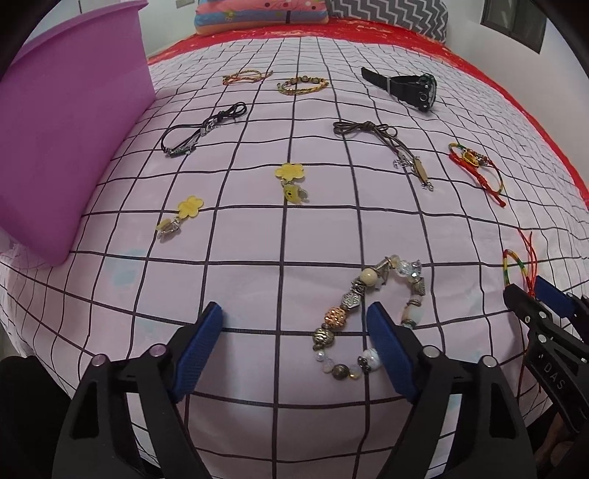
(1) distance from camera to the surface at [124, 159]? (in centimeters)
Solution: 18.0 centimeters
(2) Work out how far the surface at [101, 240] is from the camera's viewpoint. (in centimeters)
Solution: 13.6 centimeters
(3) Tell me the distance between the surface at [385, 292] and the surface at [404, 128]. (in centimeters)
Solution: 18.2 centimeters
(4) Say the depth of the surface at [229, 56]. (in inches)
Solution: 13.7 inches
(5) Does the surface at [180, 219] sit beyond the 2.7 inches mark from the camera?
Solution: yes
